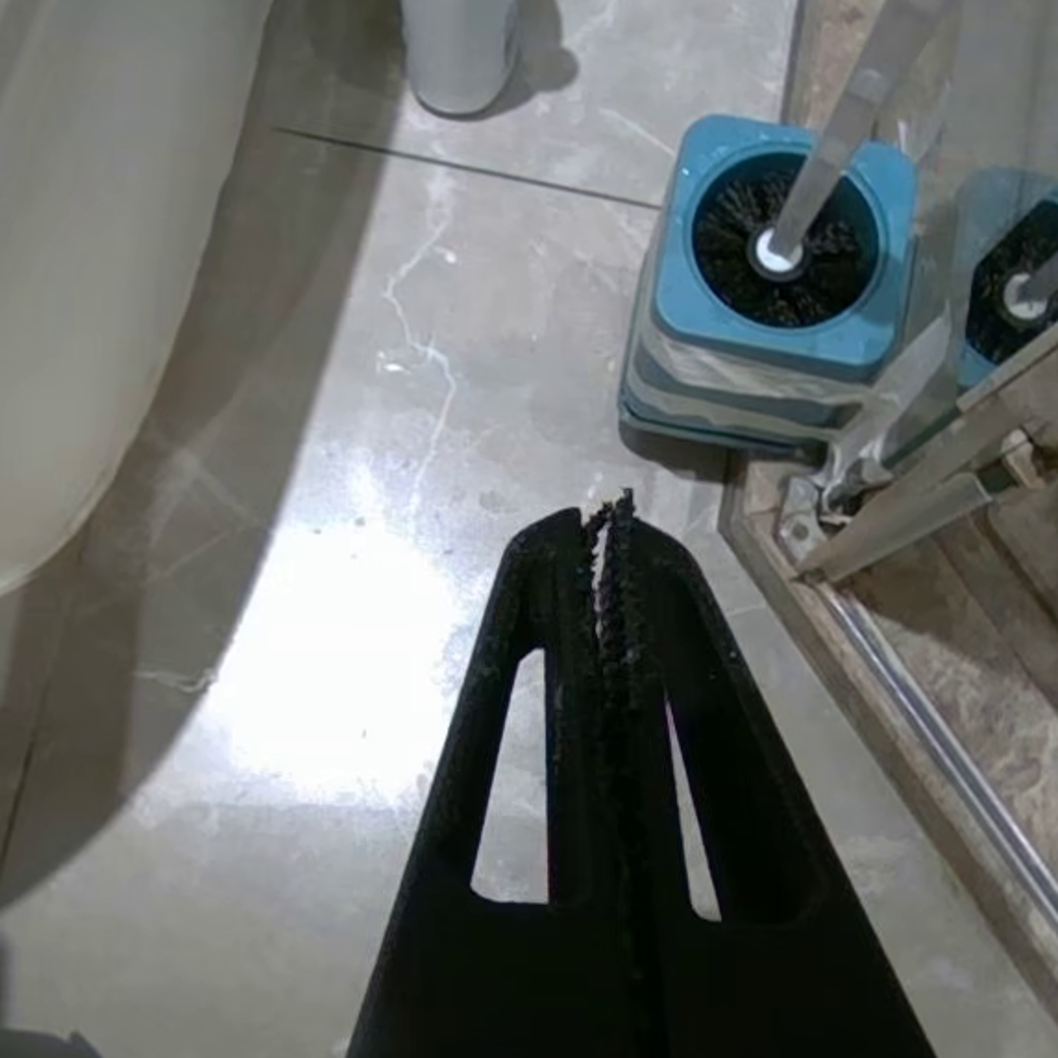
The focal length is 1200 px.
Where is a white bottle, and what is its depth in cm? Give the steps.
Location: (465, 10)
Edges: (404, 29), (515, 29)
Span in the image = 515 − 404 = 111 px
Physical span ≈ 5.8 cm
Depth = focal length × physical span ÷ span in the image = 1200 × 5.8 ÷ 111 = 62.7 cm
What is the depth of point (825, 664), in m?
0.628
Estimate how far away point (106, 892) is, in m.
0.626
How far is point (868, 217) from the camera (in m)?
0.493
